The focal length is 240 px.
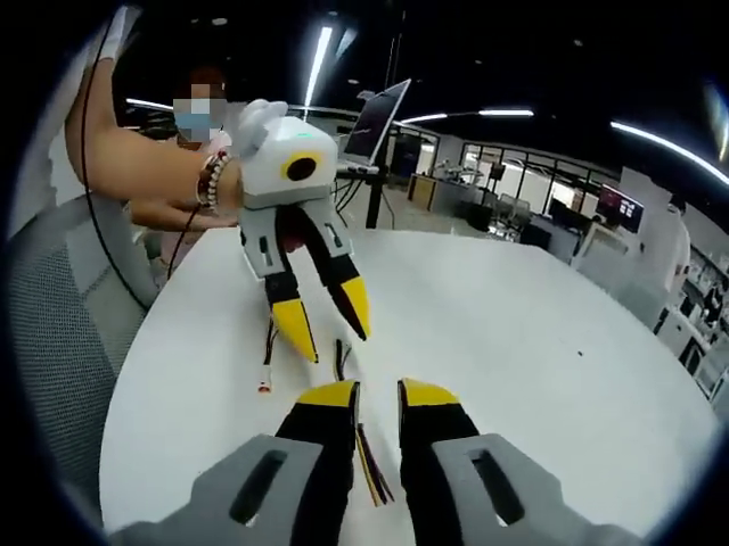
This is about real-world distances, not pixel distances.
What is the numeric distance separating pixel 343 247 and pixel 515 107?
5.007 metres

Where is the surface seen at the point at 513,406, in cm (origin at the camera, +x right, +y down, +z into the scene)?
(14.0, 13.1, 18.6)

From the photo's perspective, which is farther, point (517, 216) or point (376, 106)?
point (517, 216)

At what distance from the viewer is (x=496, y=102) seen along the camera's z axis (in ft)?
10.610

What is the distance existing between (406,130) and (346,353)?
665.6 centimetres

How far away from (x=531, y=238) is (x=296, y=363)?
455.7 centimetres

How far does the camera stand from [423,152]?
5.700m

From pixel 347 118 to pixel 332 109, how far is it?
50.3 cm

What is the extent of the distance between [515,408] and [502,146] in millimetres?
6536

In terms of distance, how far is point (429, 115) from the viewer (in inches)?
189.93

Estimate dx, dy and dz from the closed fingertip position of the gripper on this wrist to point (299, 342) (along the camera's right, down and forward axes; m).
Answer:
(-0.064, -0.008, 0.034)

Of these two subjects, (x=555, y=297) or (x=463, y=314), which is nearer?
(x=463, y=314)

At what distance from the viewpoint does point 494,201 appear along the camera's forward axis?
4770mm

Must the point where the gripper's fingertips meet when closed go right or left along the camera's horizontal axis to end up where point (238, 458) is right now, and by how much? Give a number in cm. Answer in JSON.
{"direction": "left", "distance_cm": 4.9}

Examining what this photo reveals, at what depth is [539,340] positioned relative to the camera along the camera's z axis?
289 millimetres

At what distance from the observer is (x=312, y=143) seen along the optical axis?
0.491ft

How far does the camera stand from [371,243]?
515 millimetres

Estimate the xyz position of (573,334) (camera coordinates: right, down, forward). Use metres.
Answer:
(0.358, 0.105, 0.312)

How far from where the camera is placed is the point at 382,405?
182 mm

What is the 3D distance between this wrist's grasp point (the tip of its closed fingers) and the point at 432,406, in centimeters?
4.6

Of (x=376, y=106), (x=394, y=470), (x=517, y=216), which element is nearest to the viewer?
(x=394, y=470)

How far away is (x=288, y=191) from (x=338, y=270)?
0.254 feet

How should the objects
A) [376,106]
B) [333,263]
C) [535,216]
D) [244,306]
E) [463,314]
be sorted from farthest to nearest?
[535,216], [376,106], [463,314], [244,306], [333,263]

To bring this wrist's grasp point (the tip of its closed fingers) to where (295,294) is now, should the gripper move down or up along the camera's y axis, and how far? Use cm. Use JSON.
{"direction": "up", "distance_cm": 4.3}

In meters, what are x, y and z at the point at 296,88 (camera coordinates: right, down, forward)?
(-1.698, -4.178, 3.911)

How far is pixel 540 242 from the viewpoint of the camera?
11.419 ft

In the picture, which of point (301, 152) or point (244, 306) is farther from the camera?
point (244, 306)
